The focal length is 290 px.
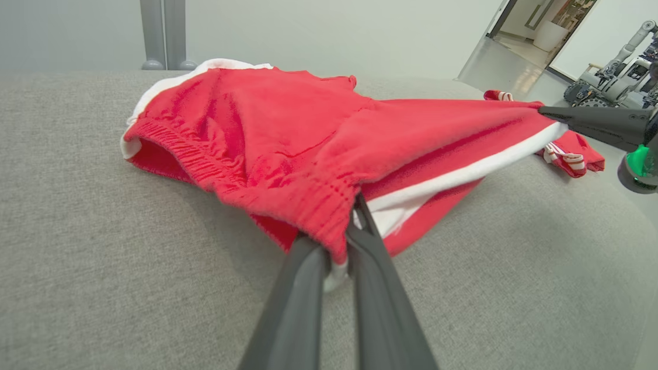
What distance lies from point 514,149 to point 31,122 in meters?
0.372

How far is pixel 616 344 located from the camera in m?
0.236

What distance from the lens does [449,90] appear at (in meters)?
0.534

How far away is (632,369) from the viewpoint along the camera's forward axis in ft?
0.748

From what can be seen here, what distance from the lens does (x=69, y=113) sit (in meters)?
0.216

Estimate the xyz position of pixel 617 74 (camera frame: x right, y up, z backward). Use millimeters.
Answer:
(2178, 829, -1990)

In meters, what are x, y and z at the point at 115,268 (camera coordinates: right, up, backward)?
(-0.113, -0.045, -0.148)

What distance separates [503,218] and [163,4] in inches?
24.86

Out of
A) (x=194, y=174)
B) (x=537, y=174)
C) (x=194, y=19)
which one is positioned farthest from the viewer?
(x=194, y=19)

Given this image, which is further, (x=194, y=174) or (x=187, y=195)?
(x=187, y=195)

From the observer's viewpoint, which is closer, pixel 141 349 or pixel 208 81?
pixel 141 349

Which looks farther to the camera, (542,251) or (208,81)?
(542,251)

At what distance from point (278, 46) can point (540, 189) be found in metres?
0.586

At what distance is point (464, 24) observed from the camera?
2.866ft

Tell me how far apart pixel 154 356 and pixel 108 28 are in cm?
58.1

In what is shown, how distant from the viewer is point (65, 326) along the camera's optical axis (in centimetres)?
12.5

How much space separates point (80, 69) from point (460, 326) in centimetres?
69.5

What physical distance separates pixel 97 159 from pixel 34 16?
1.492 ft

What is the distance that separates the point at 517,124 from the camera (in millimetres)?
248

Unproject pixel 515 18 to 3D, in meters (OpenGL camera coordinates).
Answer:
(2.316, 2.059, -3.335)

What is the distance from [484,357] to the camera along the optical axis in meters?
0.180

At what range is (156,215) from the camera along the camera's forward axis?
17.4 centimetres

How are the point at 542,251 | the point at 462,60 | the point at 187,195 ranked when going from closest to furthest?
the point at 187,195 → the point at 542,251 → the point at 462,60
